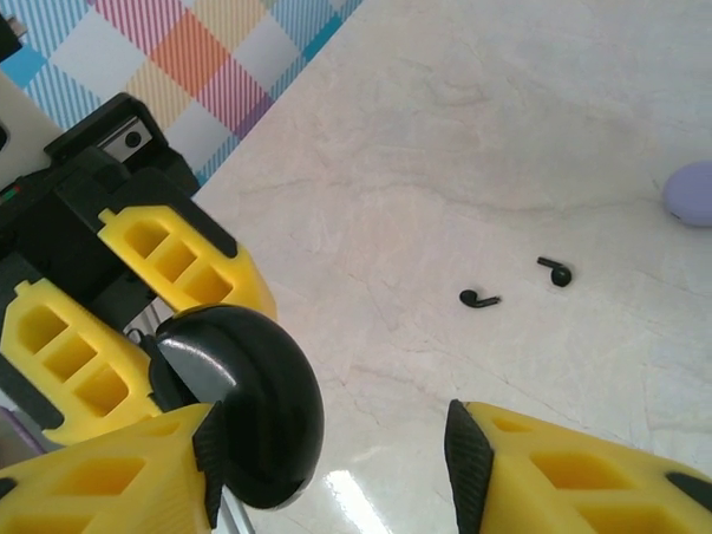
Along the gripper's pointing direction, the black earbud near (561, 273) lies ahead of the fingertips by 25.1 centimetres.
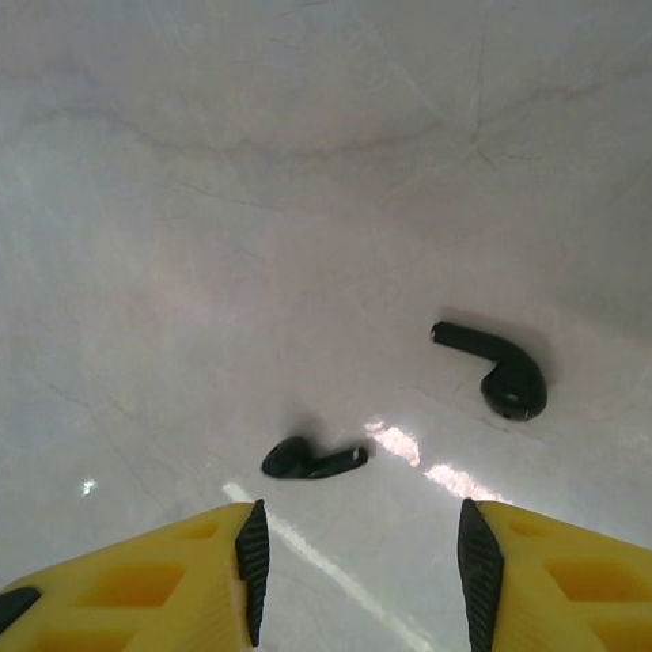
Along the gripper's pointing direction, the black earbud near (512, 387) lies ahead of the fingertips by 3.8 centimetres.
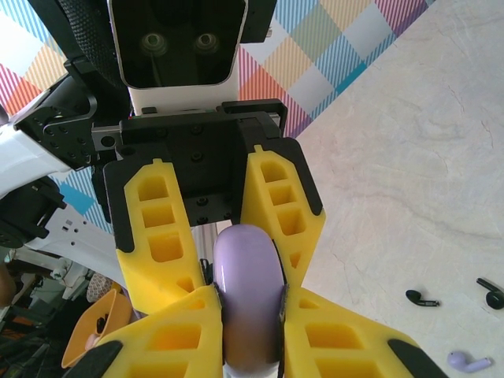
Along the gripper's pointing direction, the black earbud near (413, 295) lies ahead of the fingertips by 18.7 centimetres.
